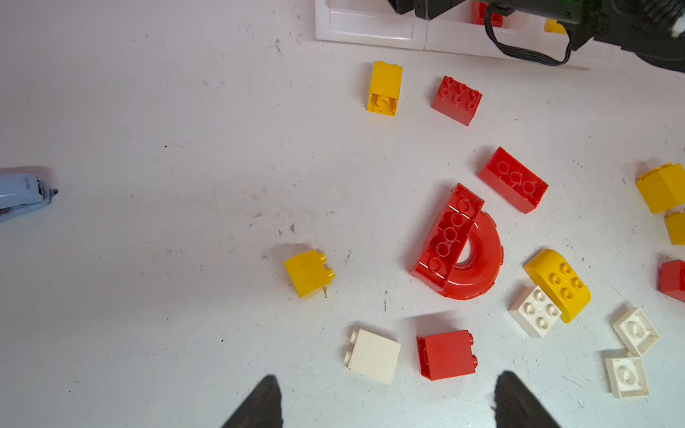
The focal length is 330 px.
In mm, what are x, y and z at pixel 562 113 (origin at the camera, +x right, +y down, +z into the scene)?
(268, -115, 371)

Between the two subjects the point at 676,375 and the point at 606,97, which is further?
the point at 606,97

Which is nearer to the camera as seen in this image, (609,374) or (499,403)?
(499,403)

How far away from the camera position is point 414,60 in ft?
1.27

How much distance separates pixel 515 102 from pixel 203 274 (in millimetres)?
378

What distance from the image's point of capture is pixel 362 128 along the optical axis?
0.36 m

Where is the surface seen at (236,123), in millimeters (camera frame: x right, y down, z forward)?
(-106, -87, 356)

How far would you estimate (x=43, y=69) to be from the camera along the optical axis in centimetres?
36.7

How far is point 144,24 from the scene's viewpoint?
1.277 feet

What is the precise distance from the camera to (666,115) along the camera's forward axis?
1.228 feet

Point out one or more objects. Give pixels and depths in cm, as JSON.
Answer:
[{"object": "loose legos", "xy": [458, 246], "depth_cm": 29.9}, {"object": "tabletop", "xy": [113, 123], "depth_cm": 35.2}]

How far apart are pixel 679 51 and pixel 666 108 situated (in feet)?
1.06

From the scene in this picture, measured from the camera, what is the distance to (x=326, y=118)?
360mm

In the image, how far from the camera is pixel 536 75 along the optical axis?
0.39 m

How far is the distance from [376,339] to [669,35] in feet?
0.89

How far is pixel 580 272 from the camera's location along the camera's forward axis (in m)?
0.32

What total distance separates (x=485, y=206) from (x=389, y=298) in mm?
137

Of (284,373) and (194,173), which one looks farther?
(194,173)
